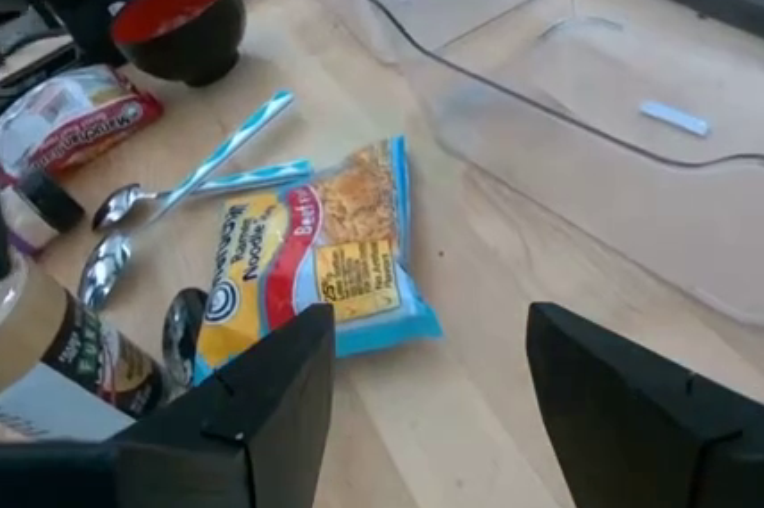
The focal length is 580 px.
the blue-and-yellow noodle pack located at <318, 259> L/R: Left.
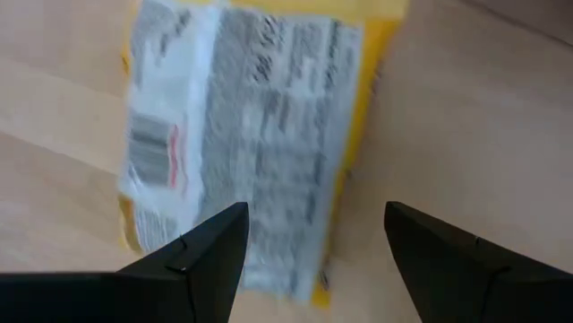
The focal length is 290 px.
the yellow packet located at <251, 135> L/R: Left.
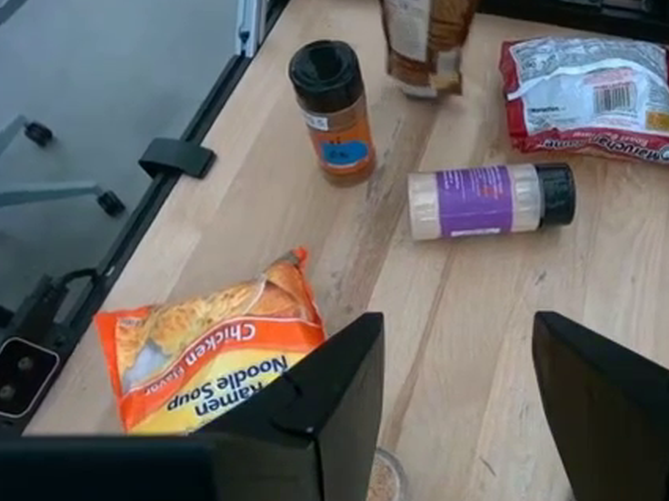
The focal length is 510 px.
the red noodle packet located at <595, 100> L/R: Right.
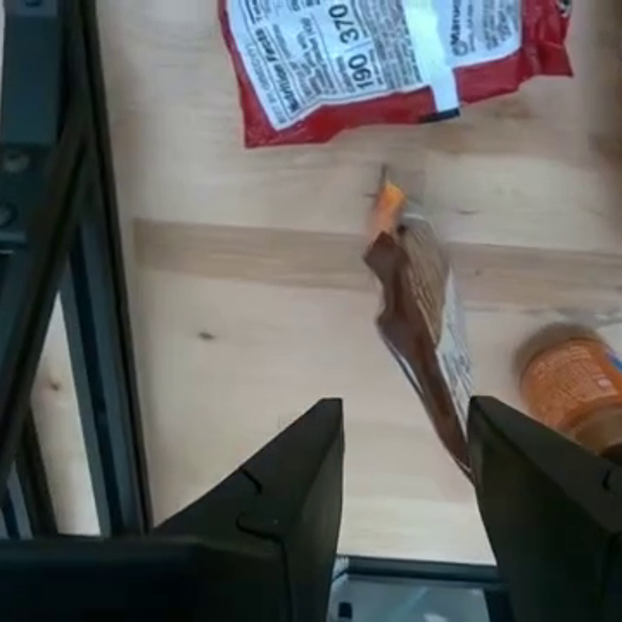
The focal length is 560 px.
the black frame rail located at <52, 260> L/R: Left.
